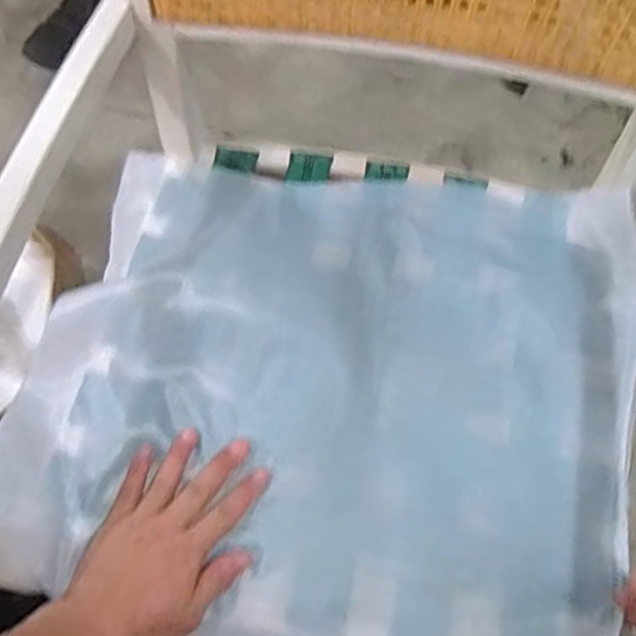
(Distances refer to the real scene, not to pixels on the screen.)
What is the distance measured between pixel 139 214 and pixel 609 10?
48.4cm

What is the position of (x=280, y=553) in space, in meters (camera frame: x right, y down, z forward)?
(-0.031, 0.197, 0.594)

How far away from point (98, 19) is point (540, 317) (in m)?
0.49

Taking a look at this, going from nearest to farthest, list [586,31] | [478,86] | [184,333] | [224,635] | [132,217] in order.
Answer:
[586,31], [224,635], [184,333], [132,217], [478,86]

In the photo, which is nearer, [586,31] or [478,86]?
[586,31]

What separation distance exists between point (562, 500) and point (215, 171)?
0.47 meters

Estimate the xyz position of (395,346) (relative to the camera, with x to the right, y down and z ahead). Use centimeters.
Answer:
(7.4, 2.6, 64.5)

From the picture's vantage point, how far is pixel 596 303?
661 mm

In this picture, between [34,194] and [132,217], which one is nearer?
[34,194]

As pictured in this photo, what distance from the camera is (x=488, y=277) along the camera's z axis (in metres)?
0.68

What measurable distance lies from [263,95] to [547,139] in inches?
21.29

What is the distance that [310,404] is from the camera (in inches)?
24.65

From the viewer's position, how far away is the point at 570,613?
0.57 m

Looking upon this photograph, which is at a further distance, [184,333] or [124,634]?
[184,333]

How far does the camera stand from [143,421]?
630mm

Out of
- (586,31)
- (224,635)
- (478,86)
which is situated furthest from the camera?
(478,86)

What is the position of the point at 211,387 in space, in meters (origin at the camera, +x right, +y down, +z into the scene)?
(-0.098, 0.063, 0.635)

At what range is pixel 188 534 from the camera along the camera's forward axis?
576mm

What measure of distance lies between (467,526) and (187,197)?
1.378 ft

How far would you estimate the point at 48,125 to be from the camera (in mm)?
519

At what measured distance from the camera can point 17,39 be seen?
1.26m

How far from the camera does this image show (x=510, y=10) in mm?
508

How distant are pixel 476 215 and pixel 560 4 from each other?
0.816ft
